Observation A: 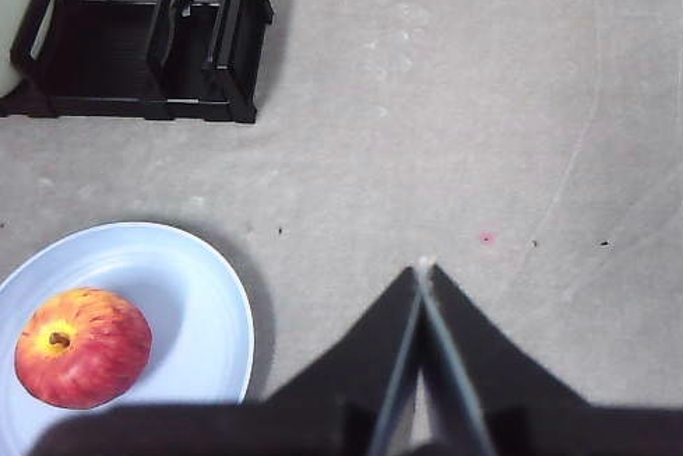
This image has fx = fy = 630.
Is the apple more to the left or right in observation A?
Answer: Left
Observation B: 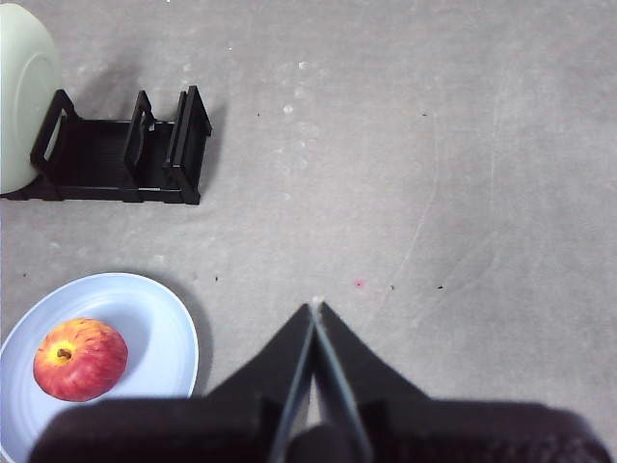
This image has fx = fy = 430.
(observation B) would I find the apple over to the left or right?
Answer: Left
